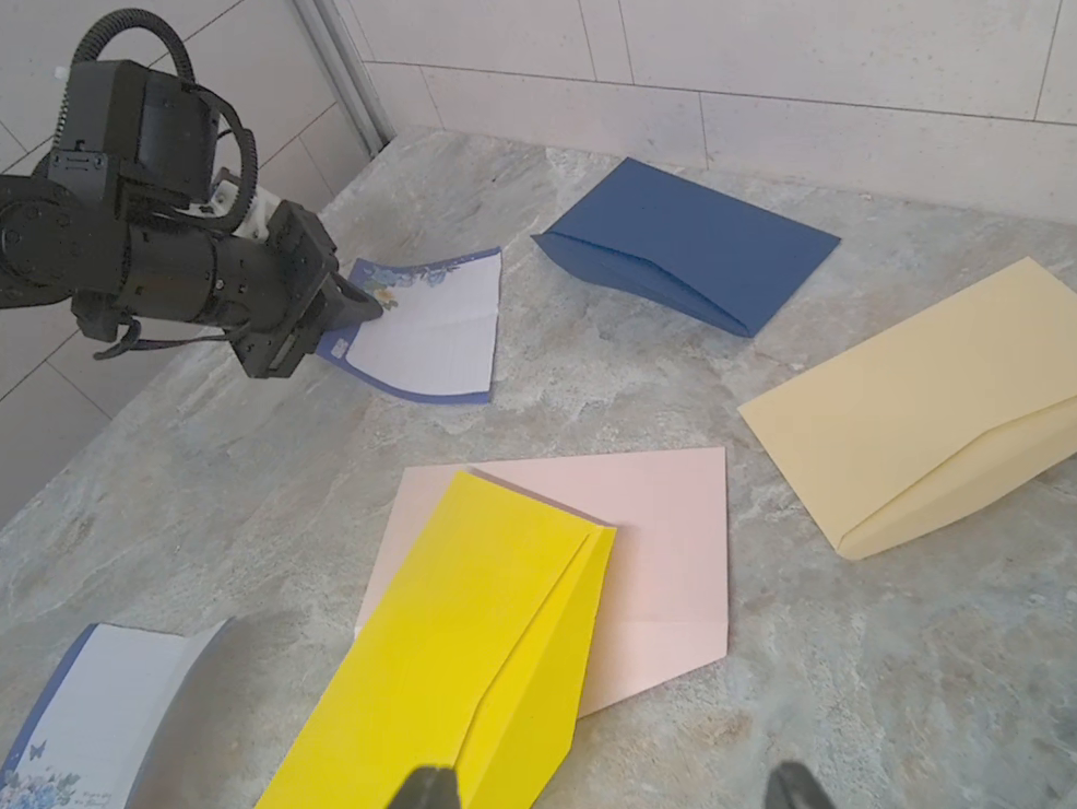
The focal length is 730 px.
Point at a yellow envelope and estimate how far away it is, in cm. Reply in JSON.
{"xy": [974, 394], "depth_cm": 44.4}
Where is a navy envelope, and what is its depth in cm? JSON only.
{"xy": [661, 238], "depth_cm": 59.9}
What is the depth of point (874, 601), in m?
0.386
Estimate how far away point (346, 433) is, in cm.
55.4
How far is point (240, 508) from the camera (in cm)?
53.4
